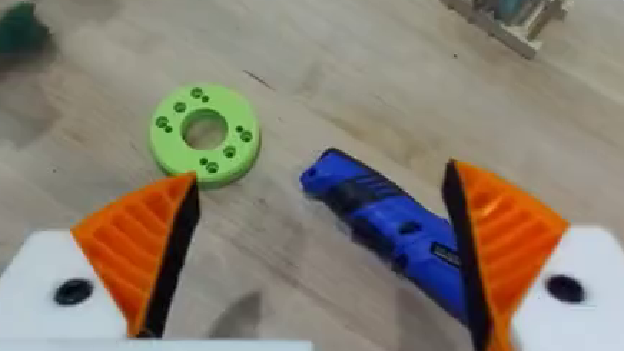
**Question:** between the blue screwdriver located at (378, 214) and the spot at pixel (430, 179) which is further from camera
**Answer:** The spot at pixel (430, 179).

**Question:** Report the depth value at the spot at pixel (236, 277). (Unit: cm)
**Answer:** Around 40.4 cm.

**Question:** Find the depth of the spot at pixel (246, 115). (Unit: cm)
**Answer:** That's 43.4 cm.

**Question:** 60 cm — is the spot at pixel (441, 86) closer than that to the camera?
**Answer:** Yes.

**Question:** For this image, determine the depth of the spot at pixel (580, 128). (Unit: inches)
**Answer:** It's roughly 19.4 in from the lens.

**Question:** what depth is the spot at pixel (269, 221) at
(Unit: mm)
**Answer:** I'd say 424 mm.

